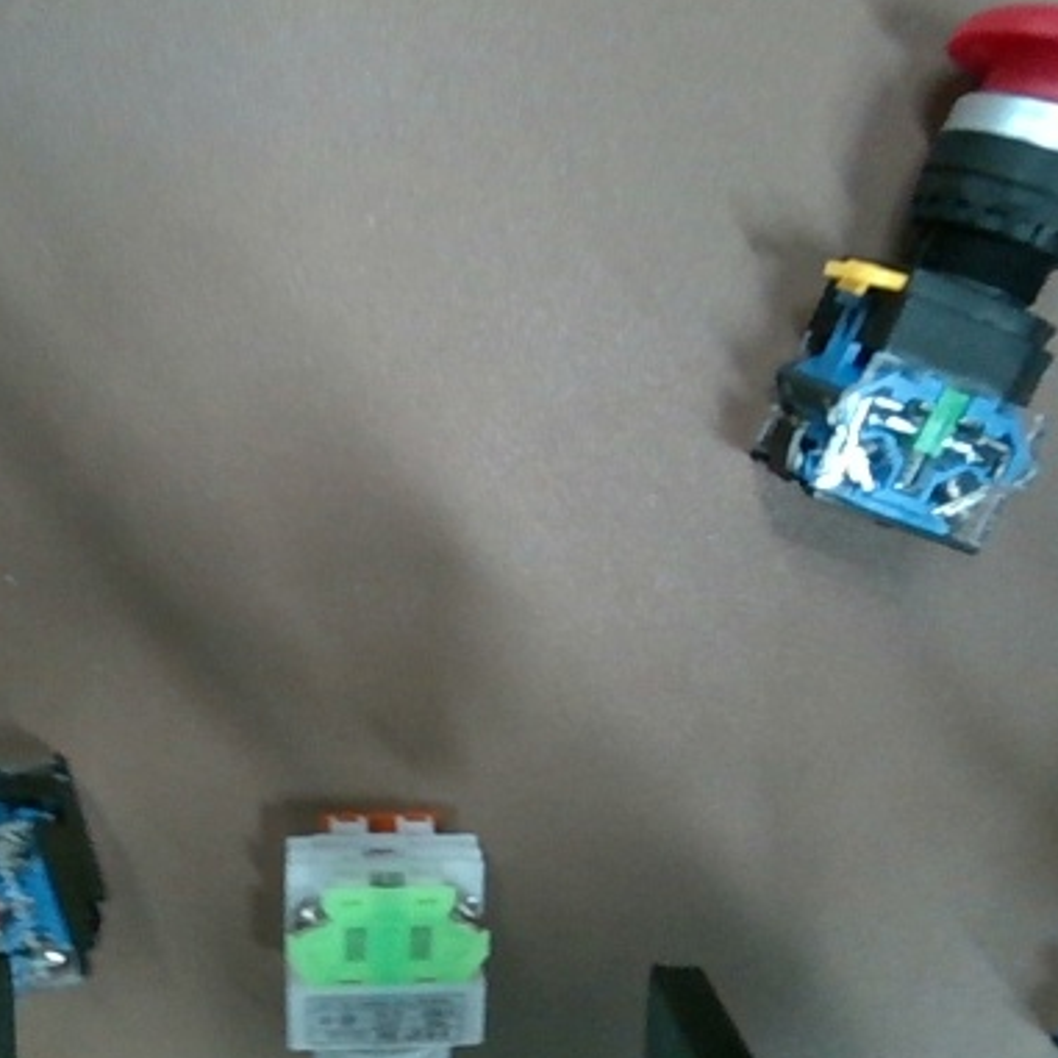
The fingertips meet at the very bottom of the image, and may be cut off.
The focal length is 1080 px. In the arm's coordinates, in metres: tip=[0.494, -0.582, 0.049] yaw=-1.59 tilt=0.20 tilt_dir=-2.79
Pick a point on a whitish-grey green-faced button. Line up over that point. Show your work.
Whitish-grey green-faced button: at (387, 967)
Where the gripper would land: (330, 930)
Offset right in the picture ≈ 0.010 m
Offset up in the picture ≈ -0.008 m
Picture right, in the arm's axes = (cos(yaw), sin(yaw)) = (cos(-1.59), sin(-1.59)) = (-0.019, -1.000)
Picture up, in the arm's axes = (-sin(yaw), cos(yaw)) = (1.000, -0.019)
Move = offset right × picture right + offset up × picture up = 0.010 × (-0.019, -1.000) + (-0.008) × (1.000, -0.019) = (-0.008, -0.010) m
Goal = tip + move = (0.494, -0.582) + (-0.008, -0.010) = (0.486, -0.592) m
Length of the move = √((-0.008)² + (-0.010)²) = 0.013 m
Lined up before the move (within 0.02 m)? 0.013 < 0.02, so yes
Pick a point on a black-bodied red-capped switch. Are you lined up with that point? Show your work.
Black-bodied red-capped switch: at (962, 290)
Where the gripper would land: (330, 930)
Offset right in the picture ≈ 0.099 m
Offset up in the picture ≈ 0.108 m
Picture right, in the arm's axes = (cos(yaw), sin(yaw)) = (cos(-1.59), sin(-1.59)) = (-0.019, -1.000)
Picture up, in the arm's axes = (-sin(yaw), cos(yaw)) = (1.000, -0.019)
Move = offset right × picture right + offset up × picture up = 0.099 × (-0.019, -1.000) + 0.108 × (1.000, -0.019) = (0.106, -0.101) m
Goal = tip + move = (0.494, -0.582) + (0.106, -0.101) = (0.600, -0.683) m
Length of the move = √(0.106² + (-0.101)²) = 0.146 m
Lined up (within 0.02 m)? 0.146 ≥ 0.02, so no
